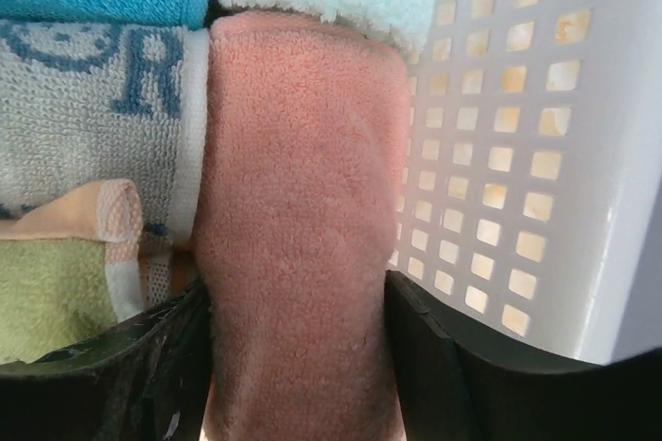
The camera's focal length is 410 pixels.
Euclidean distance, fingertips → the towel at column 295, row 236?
~0.05 m.
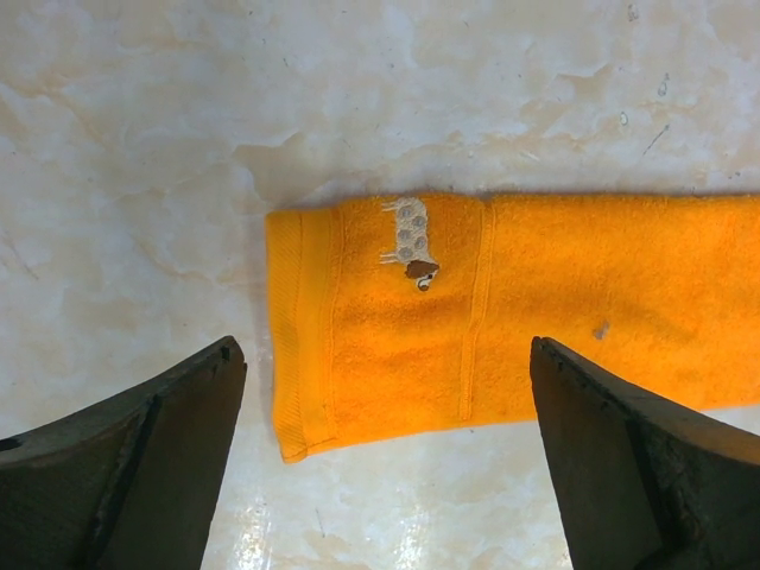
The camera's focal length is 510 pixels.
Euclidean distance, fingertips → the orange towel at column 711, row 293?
~0.22 m.
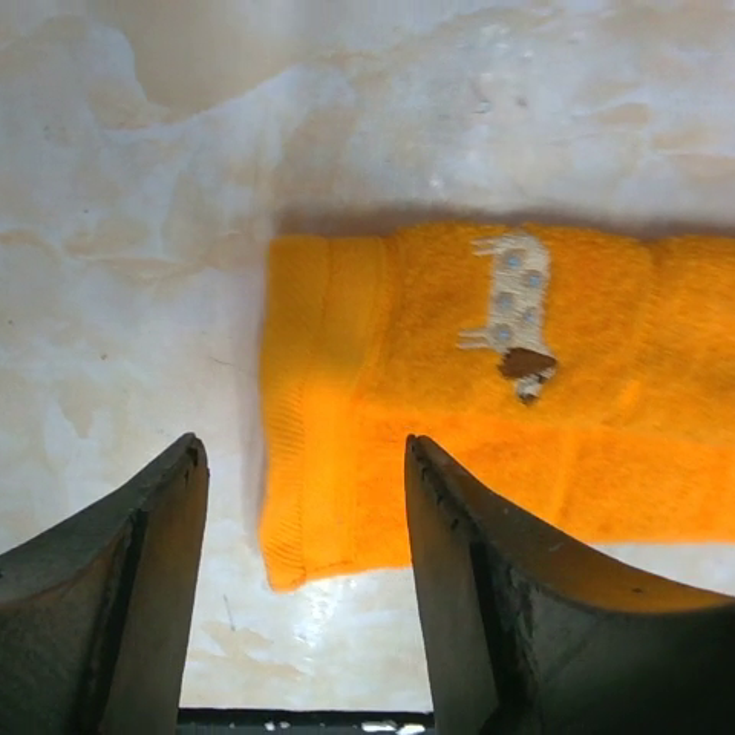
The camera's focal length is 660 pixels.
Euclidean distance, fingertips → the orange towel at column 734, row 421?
~0.13 m.
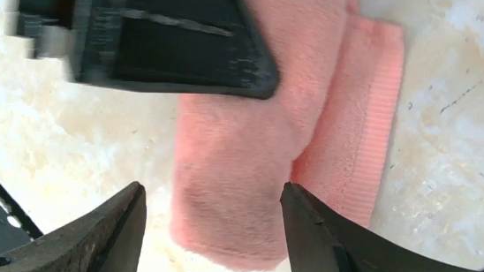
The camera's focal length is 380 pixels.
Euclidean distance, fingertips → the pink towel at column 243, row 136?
~0.03 m.
